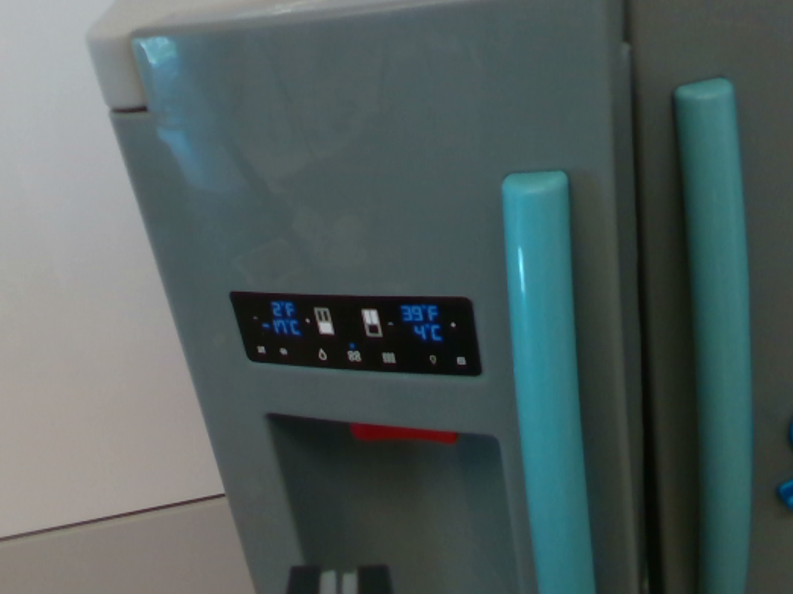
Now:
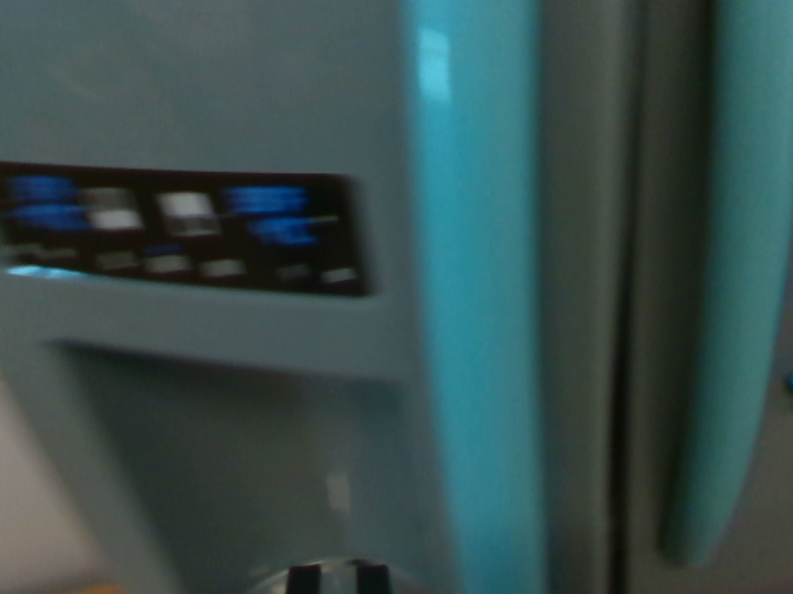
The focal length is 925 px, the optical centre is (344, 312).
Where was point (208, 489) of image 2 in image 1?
[346, 549]
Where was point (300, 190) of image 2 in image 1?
[434, 307]
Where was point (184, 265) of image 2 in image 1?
[362, 357]
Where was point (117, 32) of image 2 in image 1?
[345, 221]
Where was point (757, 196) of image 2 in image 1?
[724, 338]
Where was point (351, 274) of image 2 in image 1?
[463, 360]
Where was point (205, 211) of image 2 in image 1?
[380, 322]
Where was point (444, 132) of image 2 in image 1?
[519, 269]
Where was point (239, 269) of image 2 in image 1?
[396, 359]
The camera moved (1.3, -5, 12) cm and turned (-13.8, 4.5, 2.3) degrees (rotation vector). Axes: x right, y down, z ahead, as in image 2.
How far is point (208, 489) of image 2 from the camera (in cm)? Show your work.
In image 1: (346, 549)
Lens distortion: small
Corrected for the turn = (346, 549) rotated by (13.8, -4.5, -2.3) degrees = (279, 323)
Parallax in y = 323 − 489 = -166 px
Pixels from centre = 323 − 312 = 11 px
Depth = (focal length × move down − pixels from centre × move ahead) / parallax = (925 × (-5) − 11 × 12) / (-166) = (-4625 − 132) / (-166) = -4757 / (-166) = 28.7 cm
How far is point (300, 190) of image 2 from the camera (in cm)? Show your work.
In image 1: (434, 307)
Lens distortion: small
Corrected for the turn = (434, 307) rotated by (13.8, -4.5, -2.3) degrees = (358, 78)
Parallax in y = 78 − 190 = -112 px
Pixels from centre = 78 − 312 = -234 px
Depth = (focal length × move down − pixels from centre × move ahead) / parallax = (925 × (-5) − (-234) × 12) / (-112) = (-4625 − (-2808)) / (-112) = -1817 / (-112) = 16.2 cm
